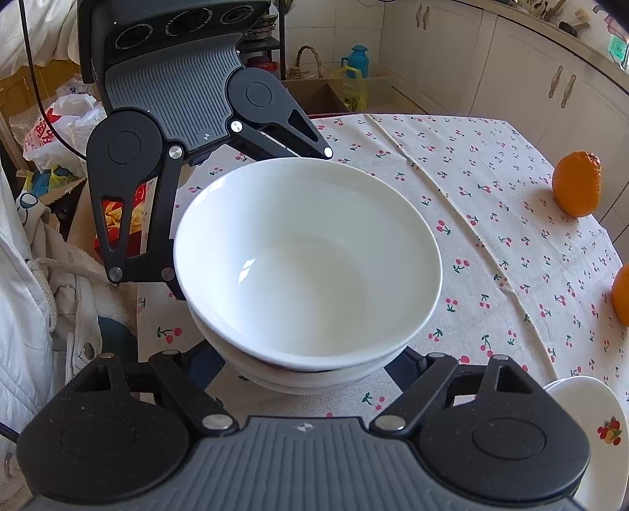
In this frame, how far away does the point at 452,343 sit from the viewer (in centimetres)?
18.7

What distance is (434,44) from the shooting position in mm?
1021

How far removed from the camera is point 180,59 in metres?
0.117

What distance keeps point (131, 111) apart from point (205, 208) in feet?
0.230

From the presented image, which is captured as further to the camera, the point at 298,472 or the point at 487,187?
the point at 487,187

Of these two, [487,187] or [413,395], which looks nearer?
[413,395]

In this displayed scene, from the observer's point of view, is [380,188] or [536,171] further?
[536,171]

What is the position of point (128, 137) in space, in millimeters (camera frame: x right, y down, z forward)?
(-87, -66, 116)

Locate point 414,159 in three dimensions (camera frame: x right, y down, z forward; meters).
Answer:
(0.126, -0.126, 0.302)

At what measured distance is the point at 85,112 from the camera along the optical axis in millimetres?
659

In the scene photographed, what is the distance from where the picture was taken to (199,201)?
115mm

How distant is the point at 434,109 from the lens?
1255mm

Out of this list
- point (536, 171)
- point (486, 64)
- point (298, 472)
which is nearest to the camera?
point (298, 472)

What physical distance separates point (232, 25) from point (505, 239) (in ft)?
0.952

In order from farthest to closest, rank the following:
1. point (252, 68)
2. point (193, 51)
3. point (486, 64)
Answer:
point (486, 64) → point (252, 68) → point (193, 51)

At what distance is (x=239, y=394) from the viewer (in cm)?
16.6

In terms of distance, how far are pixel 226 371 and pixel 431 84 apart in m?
1.609

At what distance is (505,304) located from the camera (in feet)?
0.667

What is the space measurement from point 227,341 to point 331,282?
72 mm

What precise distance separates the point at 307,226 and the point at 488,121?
1.530 ft

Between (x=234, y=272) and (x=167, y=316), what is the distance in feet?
0.305

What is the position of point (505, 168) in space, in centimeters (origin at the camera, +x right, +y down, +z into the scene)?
(27.3, -13.7, 31.2)

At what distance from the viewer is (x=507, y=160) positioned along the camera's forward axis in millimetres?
324
